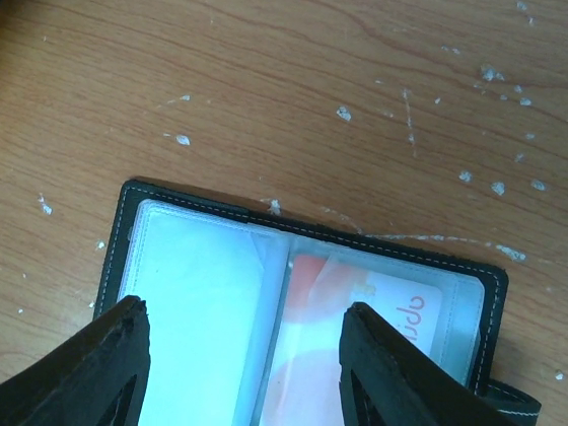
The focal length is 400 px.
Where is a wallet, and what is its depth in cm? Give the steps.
Pixel: (249, 291)
Edges: (96, 302), (503, 302)
Size in pixels = 503 - 96 = 407 px
Real size ≈ 16.3 cm
Depth = focal length × real size / size in pixels = 400 × 16.3 / 407 = 16.0 cm
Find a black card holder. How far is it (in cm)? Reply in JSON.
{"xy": [512, 403], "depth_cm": 12.8}
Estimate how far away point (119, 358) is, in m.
0.075
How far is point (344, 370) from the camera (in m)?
0.091
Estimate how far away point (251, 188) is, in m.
0.166
